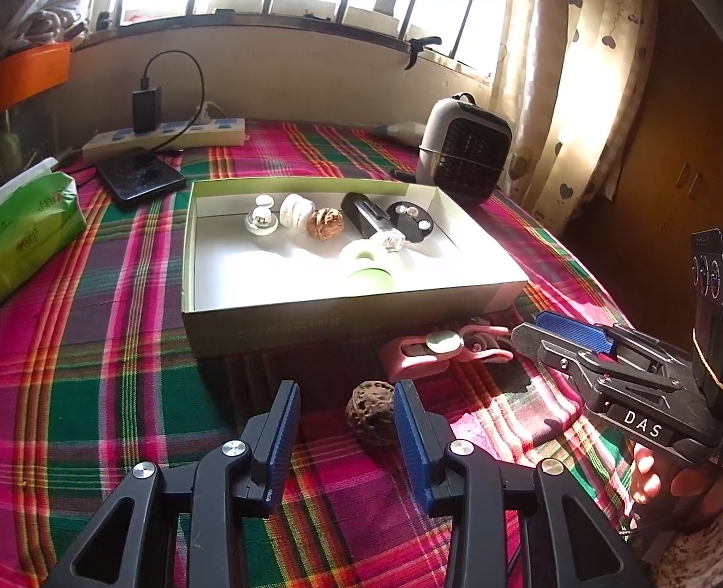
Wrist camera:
From the viewpoint of this photo, the spot at 556,329 is 185mm away.
Relative to the camera, the spot at 196,89 sits at a depth of 406mm.
The camera sees the spot at 340,561 at a depth of 94mm.
The spot at 196,89 and the spot at 473,186 sit about 494mm from each other.
The depth of the spot at 468,188 is 372mm.
